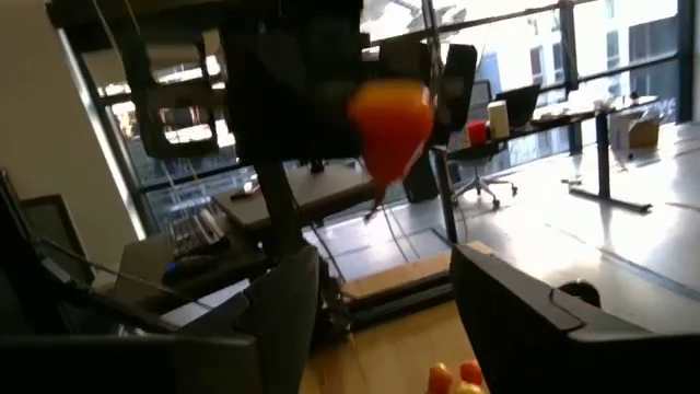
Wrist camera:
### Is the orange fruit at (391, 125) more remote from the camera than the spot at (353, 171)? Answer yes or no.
No.

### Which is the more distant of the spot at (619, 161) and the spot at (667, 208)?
The spot at (619, 161).

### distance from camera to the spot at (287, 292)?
0.07m.

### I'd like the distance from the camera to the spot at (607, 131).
2.82m.

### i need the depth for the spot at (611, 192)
3.02m.

